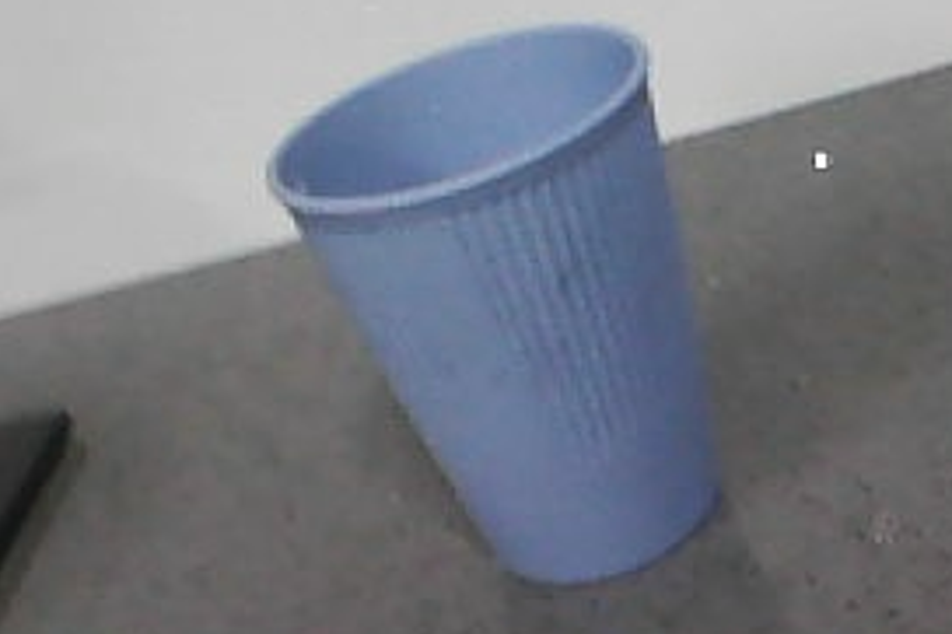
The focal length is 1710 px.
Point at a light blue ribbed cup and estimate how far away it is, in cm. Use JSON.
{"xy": [481, 197], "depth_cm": 31.3}
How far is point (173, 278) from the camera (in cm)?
59.4
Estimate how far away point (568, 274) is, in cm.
32.9
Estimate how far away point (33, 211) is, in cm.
60.8
